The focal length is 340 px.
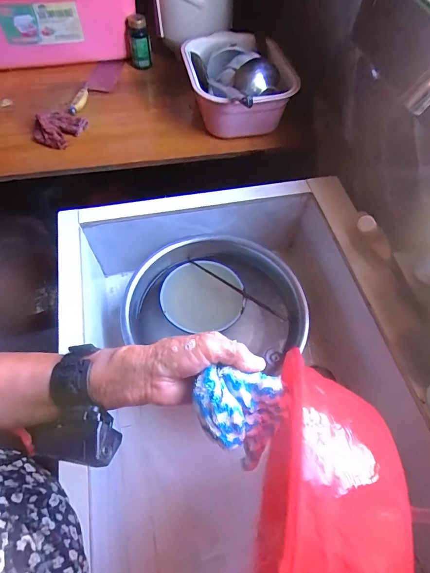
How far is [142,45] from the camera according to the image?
87.2 centimetres

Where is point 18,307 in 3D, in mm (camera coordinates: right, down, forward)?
(-765, 81, 1311)

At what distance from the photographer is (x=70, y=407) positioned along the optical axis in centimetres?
30.5

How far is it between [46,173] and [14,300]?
2.614ft

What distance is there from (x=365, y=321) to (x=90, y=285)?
26.34 inches

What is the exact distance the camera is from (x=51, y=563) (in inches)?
12.42

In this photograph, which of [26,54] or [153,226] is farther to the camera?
[26,54]

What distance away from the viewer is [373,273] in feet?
1.957

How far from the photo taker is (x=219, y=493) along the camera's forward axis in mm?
552

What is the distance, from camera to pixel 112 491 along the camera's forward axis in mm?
590

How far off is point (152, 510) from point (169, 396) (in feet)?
1.248

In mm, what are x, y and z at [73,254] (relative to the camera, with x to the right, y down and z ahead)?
(-273, -62, 648)

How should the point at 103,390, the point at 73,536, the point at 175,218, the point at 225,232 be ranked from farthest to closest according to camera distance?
the point at 225,232 > the point at 175,218 > the point at 73,536 > the point at 103,390

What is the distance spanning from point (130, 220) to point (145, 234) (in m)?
0.054

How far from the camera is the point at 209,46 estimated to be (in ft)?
2.584

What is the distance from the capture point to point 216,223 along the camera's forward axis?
0.710 m

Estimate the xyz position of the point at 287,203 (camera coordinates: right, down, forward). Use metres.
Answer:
(0.151, -0.174, 0.705)

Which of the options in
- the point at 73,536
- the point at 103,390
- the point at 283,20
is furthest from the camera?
the point at 283,20

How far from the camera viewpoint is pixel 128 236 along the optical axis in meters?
0.679

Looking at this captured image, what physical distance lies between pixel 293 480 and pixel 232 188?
1.813ft

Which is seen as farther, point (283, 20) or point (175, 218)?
point (283, 20)

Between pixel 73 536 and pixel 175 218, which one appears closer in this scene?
pixel 73 536

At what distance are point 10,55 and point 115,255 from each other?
60.1 centimetres
